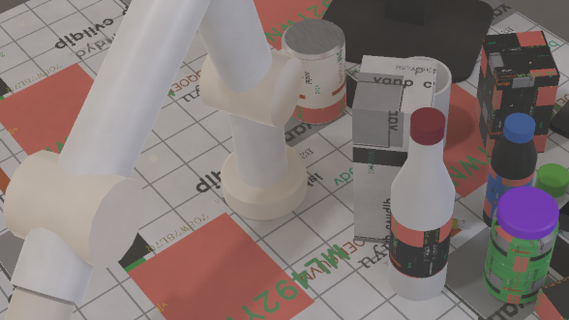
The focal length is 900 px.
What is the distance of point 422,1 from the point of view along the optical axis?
3.859 ft

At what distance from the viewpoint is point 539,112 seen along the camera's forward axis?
0.996m

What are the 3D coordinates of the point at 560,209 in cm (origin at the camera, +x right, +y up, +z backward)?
(29.4, -5.2, -94.5)

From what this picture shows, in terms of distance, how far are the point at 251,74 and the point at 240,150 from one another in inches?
4.84

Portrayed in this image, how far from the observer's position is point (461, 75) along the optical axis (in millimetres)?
1131

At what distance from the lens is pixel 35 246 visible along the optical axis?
686 mm

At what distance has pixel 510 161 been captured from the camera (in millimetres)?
893

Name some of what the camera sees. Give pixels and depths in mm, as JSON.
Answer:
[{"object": "monitor", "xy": [458, 16], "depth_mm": 1213}, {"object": "box", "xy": [384, 134], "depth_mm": 847}, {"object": "bottle", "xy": [511, 161], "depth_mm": 892}]

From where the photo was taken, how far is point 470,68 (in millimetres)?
1140

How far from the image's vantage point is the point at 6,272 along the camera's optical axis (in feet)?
3.211

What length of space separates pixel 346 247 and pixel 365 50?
319 millimetres

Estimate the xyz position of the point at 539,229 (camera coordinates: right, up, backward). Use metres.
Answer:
(0.235, -0.064, -0.817)

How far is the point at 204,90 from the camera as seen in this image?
2.956 feet
